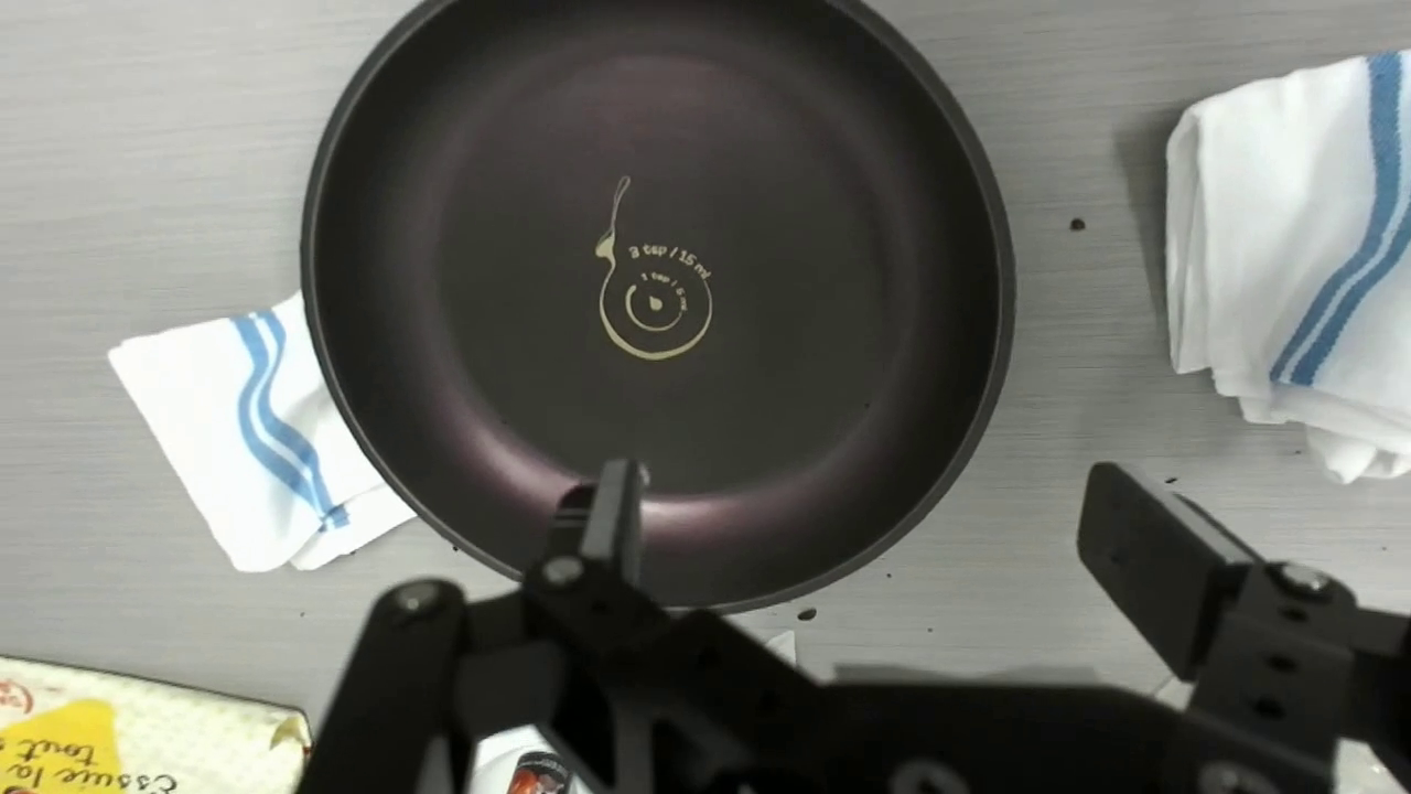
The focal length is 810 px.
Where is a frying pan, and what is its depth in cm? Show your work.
Position in the image: (658, 257)
Endpoints: (307, 304), (1011, 304)
Size in pixels = 1011 - 307 = 704 px
Physical size ≈ 31.5 cm
Depth = focal length * physical size / size in pixels = 810 * 31.5 / 704 = 36.2 cm
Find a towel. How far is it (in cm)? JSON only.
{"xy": [223, 378], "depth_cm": 42.4}
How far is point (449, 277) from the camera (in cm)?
39.9
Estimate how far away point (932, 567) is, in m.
0.466
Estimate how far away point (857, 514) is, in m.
0.417
